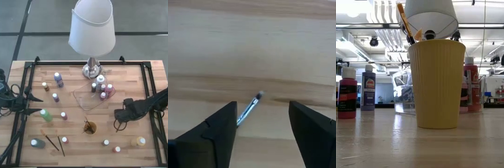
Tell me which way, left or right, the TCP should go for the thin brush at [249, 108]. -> Left
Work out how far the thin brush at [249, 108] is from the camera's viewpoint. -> Approximately 14.5 cm
